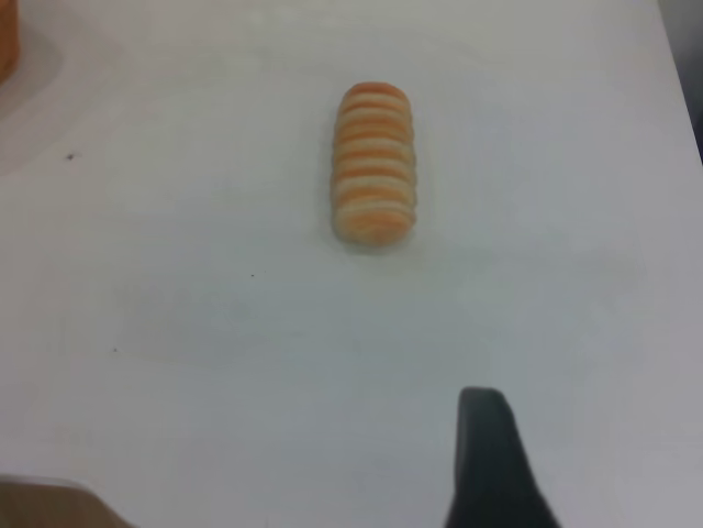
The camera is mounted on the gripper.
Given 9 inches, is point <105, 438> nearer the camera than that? no
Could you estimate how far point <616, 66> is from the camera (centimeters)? 60.8 centimeters or so.
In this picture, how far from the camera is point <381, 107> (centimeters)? Somewhere near 50.9 centimeters.
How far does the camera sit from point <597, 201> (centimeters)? 52.9 centimeters or so.
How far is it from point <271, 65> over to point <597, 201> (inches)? That's roughly 11.6 inches.
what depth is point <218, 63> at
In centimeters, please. 58.0 centimeters from the camera.
